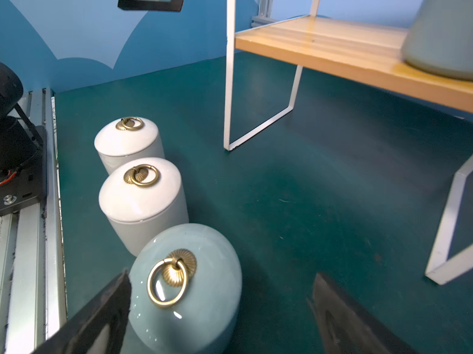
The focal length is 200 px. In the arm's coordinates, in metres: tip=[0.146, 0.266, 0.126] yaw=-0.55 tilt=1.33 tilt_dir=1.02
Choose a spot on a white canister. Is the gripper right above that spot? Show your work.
White canister: at (142, 201)
Going straight down, the gripper lands at: (218, 315)
Gap right in the picture ≈ -0.066 m
Gap up in the picture ≈ 0.079 m
Picture right, in the arm's axes = (cos(yaw), sin(yaw)) = (cos(-0.55), sin(-0.55)) = (0.853, -0.523)
Picture up, in the arm's axes = (-sin(yaw), cos(yaw)) = (0.523, 0.853)
Move = gap right × picture right + gap up × picture up = -0.066 × (0.853, -0.523) + 0.079 × (0.523, 0.853) = (-0.015, 0.102) m
New position = tip + move = (0.146, 0.266) + (-0.015, 0.102) = (0.131, 0.368) m
Length of the move = √((-0.015)² + 0.102²) = 0.103 m
Lined up (within 0.02 m)? 0.103 ≥ 0.02, so no
